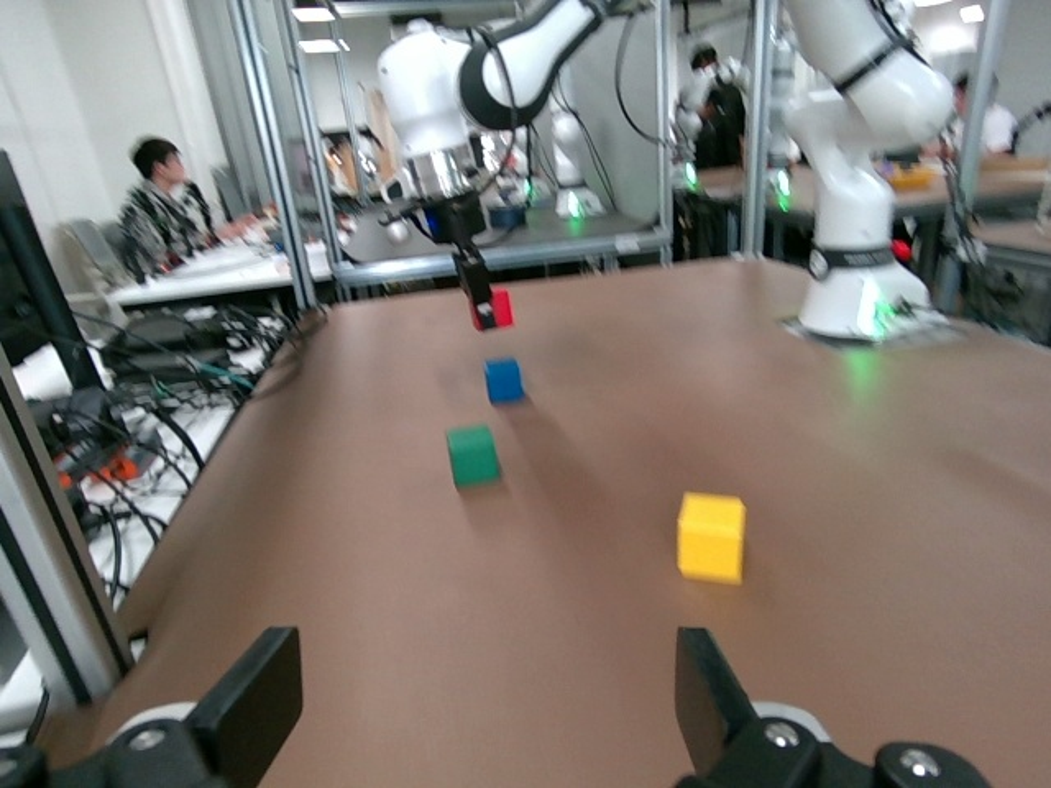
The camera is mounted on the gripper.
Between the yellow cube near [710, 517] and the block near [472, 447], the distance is 11.0 in.
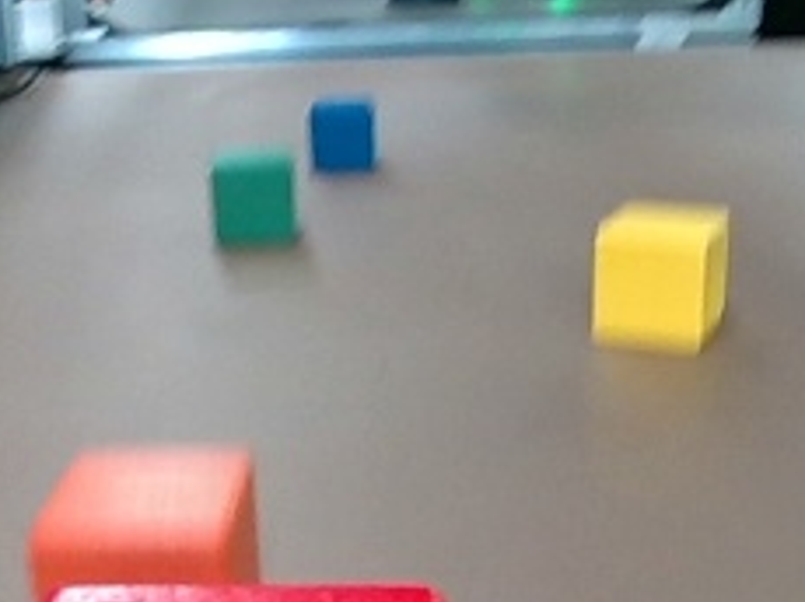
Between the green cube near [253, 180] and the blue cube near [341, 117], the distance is 9.2 in.
